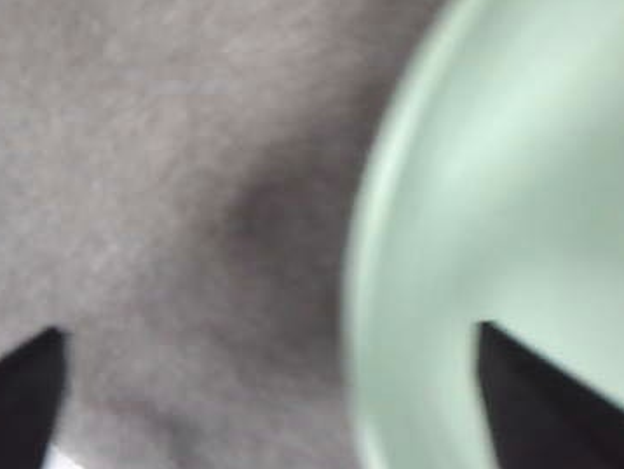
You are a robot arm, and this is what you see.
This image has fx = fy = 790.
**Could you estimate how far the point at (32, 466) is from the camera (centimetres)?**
10.7 cm

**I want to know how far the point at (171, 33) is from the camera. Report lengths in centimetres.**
14.2 cm

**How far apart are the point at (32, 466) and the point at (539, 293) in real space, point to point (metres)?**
0.095 m

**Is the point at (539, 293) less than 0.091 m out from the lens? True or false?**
false

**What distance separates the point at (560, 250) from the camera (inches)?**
6.0 in

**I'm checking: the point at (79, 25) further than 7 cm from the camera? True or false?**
true

